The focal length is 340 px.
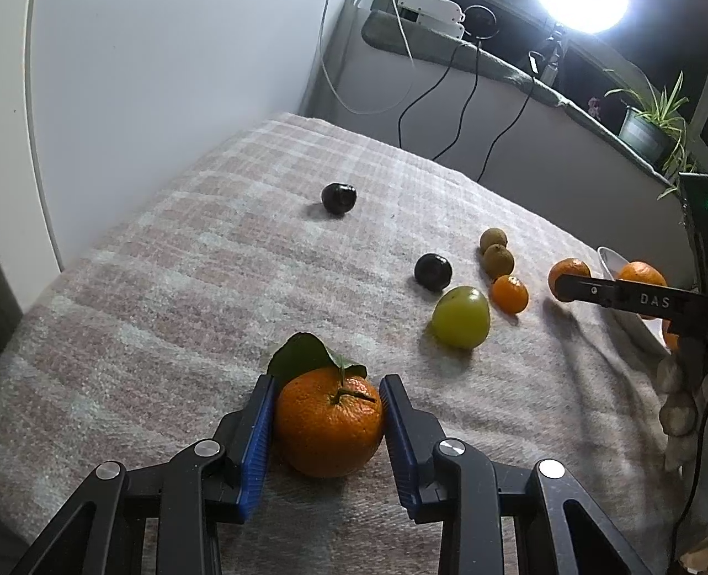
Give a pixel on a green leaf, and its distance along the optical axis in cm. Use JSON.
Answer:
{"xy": [299, 358], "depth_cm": 11.2}

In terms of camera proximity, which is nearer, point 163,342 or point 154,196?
point 163,342

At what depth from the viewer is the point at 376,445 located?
102 mm

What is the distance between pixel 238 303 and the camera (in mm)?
155

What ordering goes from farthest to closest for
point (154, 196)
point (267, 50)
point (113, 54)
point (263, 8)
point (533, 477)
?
point (267, 50) → point (263, 8) → point (154, 196) → point (113, 54) → point (533, 477)

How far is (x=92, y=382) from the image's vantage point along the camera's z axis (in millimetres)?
101

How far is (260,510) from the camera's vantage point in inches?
3.70

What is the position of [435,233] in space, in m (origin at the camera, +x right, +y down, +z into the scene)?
(0.068, -0.044, 0.273)

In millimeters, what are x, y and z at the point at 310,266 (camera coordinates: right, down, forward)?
(-25, -12, 192)

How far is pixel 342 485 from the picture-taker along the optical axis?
0.109 meters

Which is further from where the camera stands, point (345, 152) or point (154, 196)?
point (345, 152)

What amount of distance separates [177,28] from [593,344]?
403mm

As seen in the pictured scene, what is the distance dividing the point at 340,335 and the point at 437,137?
59.1cm

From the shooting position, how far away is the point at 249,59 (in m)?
0.284

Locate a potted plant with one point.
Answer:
[648, 123]

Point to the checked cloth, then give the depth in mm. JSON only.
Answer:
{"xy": [204, 272], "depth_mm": 163}

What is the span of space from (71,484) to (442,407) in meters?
0.159

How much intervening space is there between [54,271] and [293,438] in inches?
6.38

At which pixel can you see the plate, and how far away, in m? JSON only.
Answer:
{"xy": [609, 257], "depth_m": 0.346}

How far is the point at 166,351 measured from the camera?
4.88 inches

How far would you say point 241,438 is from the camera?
8.0 cm
